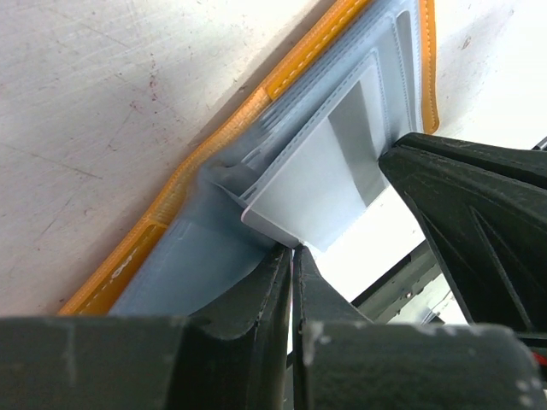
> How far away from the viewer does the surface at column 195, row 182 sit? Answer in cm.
I'd estimate 10.3 cm.
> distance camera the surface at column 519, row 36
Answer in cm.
The surface at column 519, row 36 sits about 18.0 cm away.
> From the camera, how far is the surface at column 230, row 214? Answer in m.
Depth: 0.116 m.
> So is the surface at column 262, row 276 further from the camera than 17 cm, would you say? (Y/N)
N
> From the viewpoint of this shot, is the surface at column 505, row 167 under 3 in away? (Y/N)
N
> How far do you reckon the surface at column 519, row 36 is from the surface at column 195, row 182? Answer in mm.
I get 186 mm.
